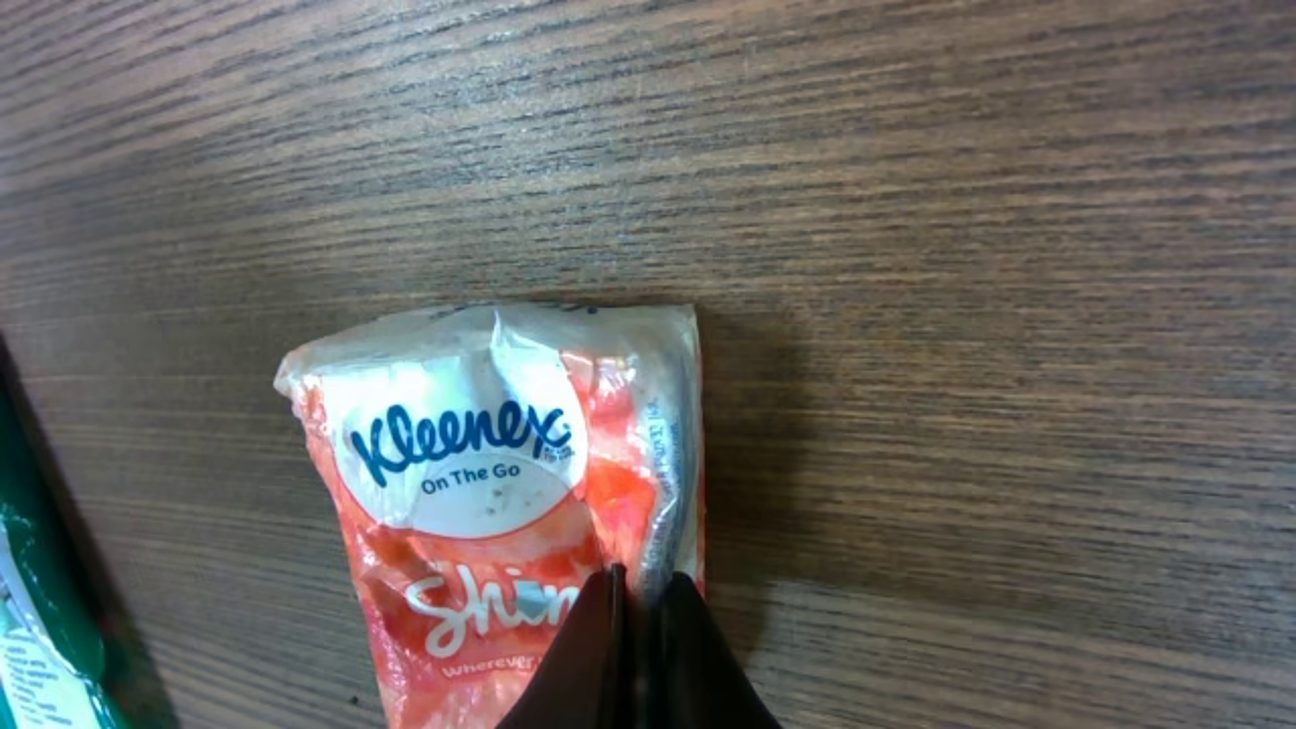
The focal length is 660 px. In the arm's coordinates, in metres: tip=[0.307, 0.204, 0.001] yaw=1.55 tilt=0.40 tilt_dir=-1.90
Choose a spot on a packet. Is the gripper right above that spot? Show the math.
Packet: at (501, 418)
Where the gripper would land: (671, 554)
Error right in the image ≈ -0.020 m
Error up in the image ≈ 0.028 m
Image right, in the arm's axes = (cos(yaw), sin(yaw)) = (cos(1.55), sin(1.55)) = (0.021, 1.000)
Image up, in the arm's axes = (-sin(yaw), cos(yaw)) = (-1.000, 0.021)
Move = error right · image right + error up · image up = -0.020 · (0.021, 1.000) + 0.028 · (-1.000, 0.021) = (-0.028, -0.019) m
New position = tip + move = (0.307, 0.204) + (-0.028, -0.019) = (0.279, 0.185) m
Length of the move = √((-0.028)² + (-0.019)²) = 0.034 m
Lined up (within 0.02 m)? 0.034 ≥ 0.02, so no
